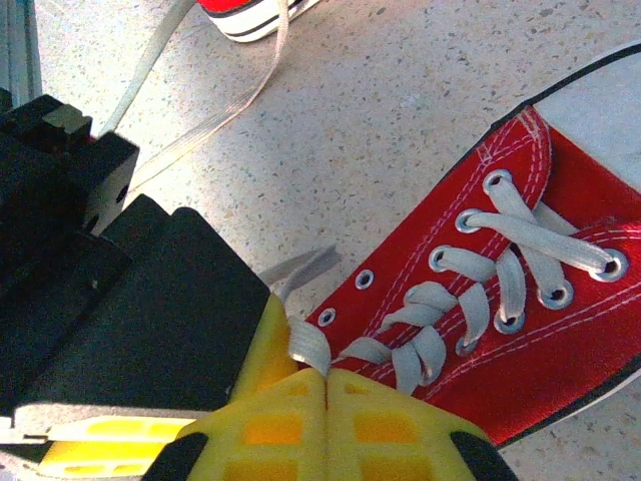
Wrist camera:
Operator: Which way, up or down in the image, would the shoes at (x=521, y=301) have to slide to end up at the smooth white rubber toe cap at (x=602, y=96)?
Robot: up
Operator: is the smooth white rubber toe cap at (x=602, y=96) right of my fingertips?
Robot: yep
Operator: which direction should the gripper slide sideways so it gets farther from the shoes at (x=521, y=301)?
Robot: left
